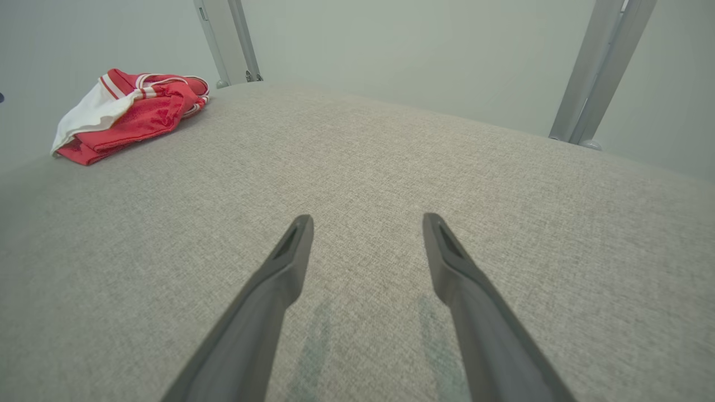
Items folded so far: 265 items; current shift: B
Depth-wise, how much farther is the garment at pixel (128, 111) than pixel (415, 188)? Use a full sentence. The camera's distance to the garment at pixel (128, 111) is greater than its distance to pixel (415, 188) by 0.104 metres.
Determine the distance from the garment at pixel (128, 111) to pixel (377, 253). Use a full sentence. The segment joining the garment at pixel (128, 111) and pixel (377, 253) has a length of 0.332 metres.
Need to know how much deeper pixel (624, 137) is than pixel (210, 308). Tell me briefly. The extra depth of pixel (624, 137) over pixel (210, 308) is 0.314 metres.
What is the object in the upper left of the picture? It is a crumpled piece of red and white fabric, probably a garment.
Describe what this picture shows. A gripper's two fingers reach over a mostly bare, grey-beige surface with a crumpled red and white cloth item near the back left and pale panels behind it.
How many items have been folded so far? So far, 265 items have been folded.
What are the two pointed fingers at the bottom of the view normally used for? Gripping and picking up objects
